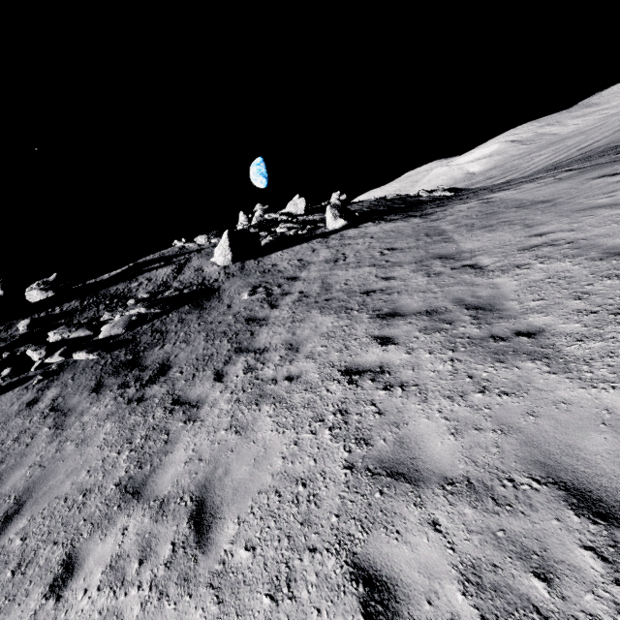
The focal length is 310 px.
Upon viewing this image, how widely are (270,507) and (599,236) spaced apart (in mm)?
8283

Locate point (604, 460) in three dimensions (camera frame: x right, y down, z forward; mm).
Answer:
(2622, 1339, 2756)

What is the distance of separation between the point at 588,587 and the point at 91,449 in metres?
7.74

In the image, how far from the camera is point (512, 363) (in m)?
4.27

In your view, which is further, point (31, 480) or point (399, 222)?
point (399, 222)

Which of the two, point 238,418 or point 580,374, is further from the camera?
point 238,418

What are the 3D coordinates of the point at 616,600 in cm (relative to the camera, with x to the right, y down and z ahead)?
(198, 187, 200)

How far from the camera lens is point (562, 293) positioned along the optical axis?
5.34m

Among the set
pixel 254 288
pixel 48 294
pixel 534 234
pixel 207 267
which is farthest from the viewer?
pixel 48 294

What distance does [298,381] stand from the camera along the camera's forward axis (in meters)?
6.02

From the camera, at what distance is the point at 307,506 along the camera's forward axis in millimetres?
3486

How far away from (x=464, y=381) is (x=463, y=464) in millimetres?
1364

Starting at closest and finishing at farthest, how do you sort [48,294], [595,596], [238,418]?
[595,596] < [238,418] < [48,294]

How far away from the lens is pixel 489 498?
9.30 feet

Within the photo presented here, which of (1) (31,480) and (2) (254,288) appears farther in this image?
(2) (254,288)

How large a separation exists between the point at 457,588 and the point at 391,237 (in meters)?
14.5

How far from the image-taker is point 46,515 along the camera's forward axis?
5.05 m

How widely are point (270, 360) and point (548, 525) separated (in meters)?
5.65

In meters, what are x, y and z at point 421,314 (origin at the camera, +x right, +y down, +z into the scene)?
(2.40, 0.09, 6.65)

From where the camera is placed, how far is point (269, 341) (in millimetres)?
8461

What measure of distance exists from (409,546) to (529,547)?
921mm

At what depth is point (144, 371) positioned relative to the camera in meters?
9.20

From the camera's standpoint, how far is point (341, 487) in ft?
11.6
